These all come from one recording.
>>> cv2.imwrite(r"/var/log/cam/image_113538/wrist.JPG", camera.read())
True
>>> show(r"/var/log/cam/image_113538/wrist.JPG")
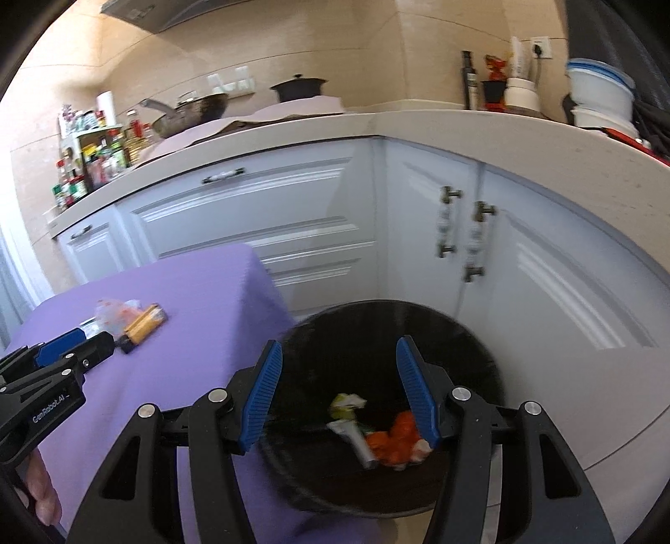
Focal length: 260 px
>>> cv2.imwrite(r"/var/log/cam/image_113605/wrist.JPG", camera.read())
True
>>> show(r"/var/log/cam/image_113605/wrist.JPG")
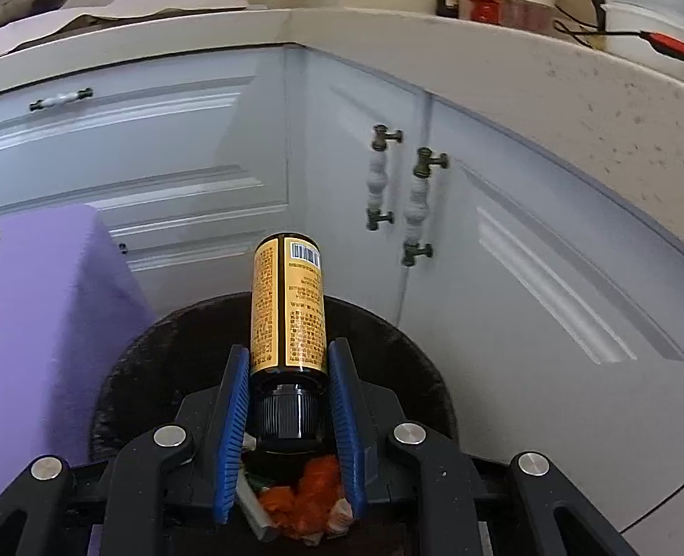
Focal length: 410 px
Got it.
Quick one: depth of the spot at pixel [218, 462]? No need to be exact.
Relative to the camera, the spot at pixel [218, 462] sits at a depth of 7 centimetres.
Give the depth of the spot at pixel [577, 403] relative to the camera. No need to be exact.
The z-distance from the camera to the spot at pixel [577, 403] is 23 centimetres.
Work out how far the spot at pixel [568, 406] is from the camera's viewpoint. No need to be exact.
The spot at pixel [568, 406] has a depth from the camera of 24 centimetres.
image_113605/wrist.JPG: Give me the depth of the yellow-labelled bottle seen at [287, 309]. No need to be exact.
The range from the camera to the yellow-labelled bottle seen at [287, 309] is 12 centimetres.
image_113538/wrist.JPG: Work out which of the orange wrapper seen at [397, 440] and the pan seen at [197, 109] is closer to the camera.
Comparing the orange wrapper seen at [397, 440] with the pan seen at [197, 109], the nearer to the camera is the orange wrapper.
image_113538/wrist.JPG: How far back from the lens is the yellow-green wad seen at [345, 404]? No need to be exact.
In camera coordinates, the yellow-green wad seen at [345, 404] has a depth of 36 centimetres.
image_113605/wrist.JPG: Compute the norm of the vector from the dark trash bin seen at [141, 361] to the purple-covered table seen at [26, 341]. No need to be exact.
Straight-line distance, the dark trash bin seen at [141, 361] to the purple-covered table seen at [26, 341]: 11 centimetres.
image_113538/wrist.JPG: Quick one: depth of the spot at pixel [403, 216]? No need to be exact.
The spot at pixel [403, 216] is at a depth of 58 centimetres.
